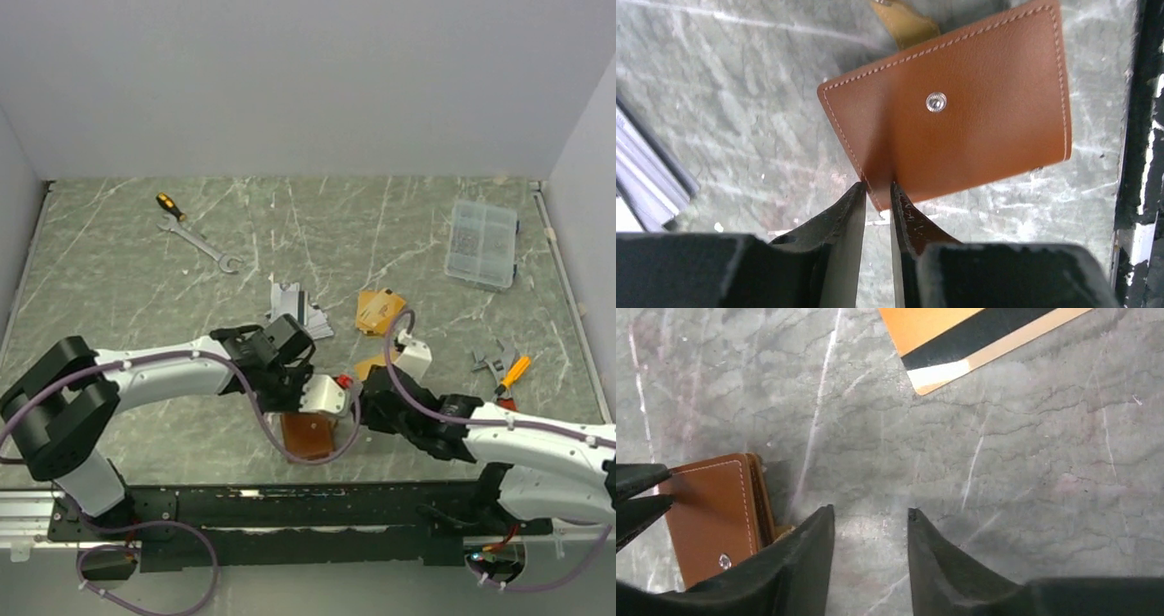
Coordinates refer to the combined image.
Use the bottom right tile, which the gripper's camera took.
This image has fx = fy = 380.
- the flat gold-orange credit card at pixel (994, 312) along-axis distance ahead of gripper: 5.0 centimeters
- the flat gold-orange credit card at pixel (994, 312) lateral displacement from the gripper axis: right: 4.6 centimeters
